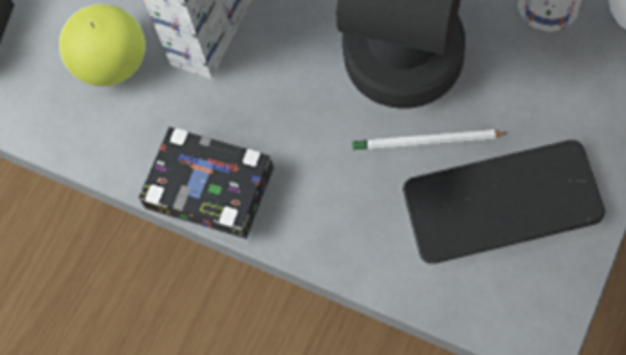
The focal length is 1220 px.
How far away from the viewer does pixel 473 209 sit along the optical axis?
0.964 meters

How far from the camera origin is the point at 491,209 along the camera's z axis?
3.157ft

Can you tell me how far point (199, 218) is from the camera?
968 mm

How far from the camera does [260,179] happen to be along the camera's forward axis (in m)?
0.967

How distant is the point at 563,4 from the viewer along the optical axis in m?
0.976

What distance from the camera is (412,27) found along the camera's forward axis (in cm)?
89.8

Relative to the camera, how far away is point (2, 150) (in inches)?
40.43

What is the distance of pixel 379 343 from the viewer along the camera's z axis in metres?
1.857

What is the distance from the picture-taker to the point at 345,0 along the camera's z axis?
0.901m
